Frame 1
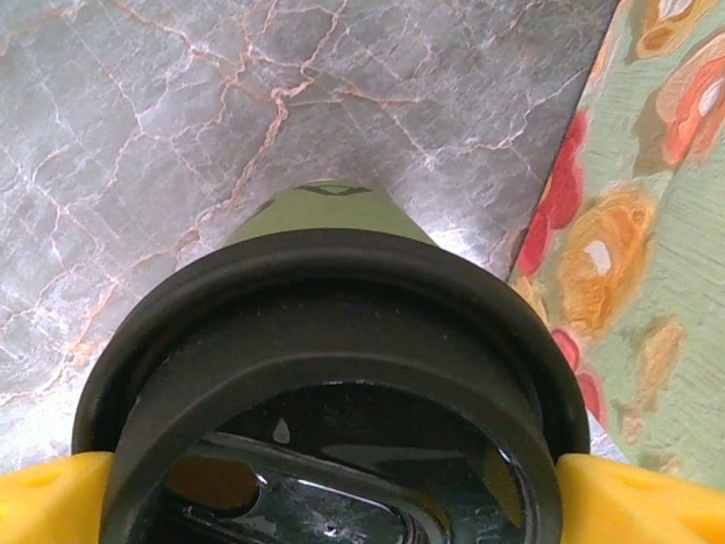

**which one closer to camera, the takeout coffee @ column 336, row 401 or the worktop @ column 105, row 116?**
the takeout coffee

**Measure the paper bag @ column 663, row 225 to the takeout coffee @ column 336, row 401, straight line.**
around 91 millimeters

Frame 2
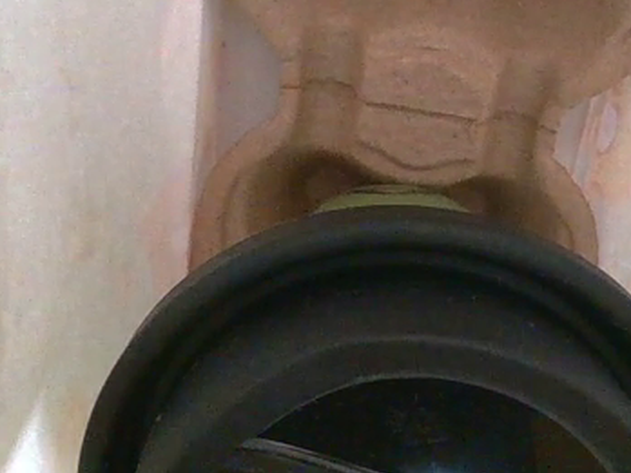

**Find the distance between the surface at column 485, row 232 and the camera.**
around 84 millimeters

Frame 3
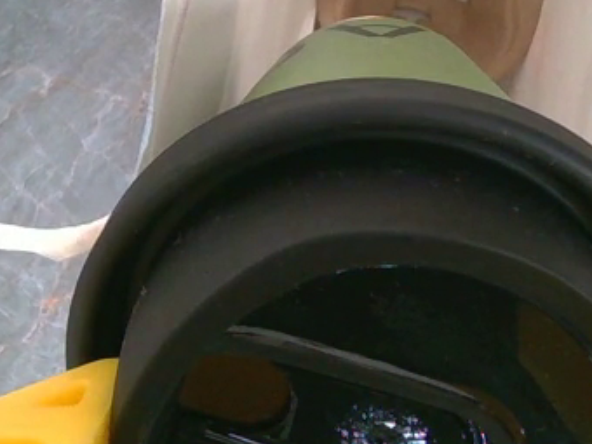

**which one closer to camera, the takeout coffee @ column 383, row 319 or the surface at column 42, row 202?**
the takeout coffee @ column 383, row 319

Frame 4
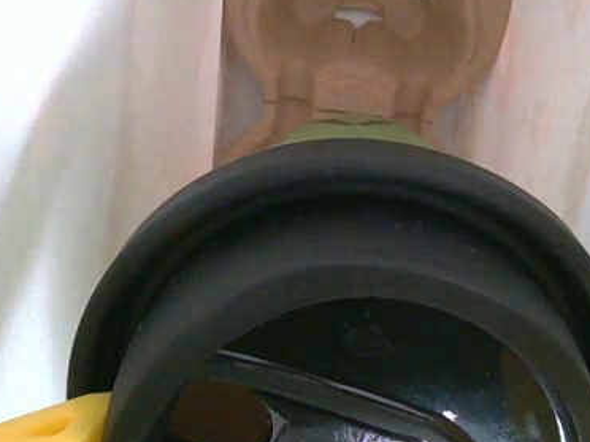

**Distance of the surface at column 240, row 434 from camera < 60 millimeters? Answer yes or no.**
no

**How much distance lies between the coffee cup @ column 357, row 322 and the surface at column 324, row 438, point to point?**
around 19 millimeters

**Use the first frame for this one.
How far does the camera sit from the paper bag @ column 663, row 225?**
around 125 millimeters

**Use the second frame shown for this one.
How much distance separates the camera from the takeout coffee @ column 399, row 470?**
around 78 millimeters

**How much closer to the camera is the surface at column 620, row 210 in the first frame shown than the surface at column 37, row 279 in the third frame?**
265 millimeters

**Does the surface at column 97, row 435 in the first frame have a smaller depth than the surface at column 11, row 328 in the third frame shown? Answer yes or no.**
yes

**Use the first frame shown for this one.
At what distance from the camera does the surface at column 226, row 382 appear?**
around 68 millimeters

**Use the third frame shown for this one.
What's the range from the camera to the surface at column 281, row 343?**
around 79 millimeters

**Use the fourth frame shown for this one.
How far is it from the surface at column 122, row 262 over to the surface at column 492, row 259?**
around 52 millimeters

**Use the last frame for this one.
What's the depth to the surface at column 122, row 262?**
around 93 millimeters

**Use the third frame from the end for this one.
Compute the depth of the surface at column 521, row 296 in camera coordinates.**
around 85 millimeters

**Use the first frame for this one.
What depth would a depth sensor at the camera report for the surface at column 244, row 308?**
around 80 millimeters

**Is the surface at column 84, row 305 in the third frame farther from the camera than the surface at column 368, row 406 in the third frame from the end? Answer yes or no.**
yes

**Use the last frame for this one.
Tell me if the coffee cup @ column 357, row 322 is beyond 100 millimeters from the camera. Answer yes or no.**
no

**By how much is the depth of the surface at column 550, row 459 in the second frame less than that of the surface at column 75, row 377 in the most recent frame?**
26 millimeters

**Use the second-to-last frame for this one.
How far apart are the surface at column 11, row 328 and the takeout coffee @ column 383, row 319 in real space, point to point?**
around 378 millimeters

